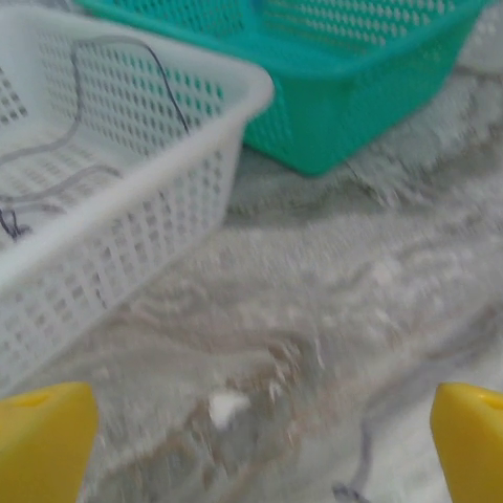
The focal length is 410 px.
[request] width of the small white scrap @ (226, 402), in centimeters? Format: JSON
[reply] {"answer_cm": 2.0}
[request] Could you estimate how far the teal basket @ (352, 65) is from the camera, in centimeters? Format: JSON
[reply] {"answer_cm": 23.9}
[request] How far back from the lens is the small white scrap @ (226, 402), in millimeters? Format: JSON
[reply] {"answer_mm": 216}
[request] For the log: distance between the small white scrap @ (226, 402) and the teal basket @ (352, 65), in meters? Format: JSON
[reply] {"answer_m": 0.203}
